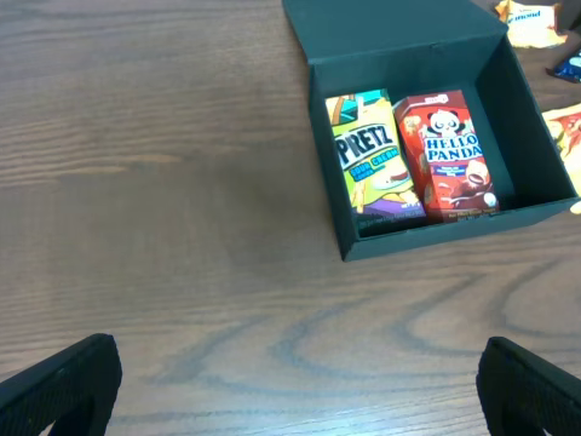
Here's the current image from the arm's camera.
> Would a small rightward shift of the gripper, as seen by the wrist camera, take it away from or toward the lid?
(1) away from
(2) toward
2
> If I slice the image with a vertical cut through the gripper, which piece, right or left, would not contain the lid?
(1) left
(2) right
1
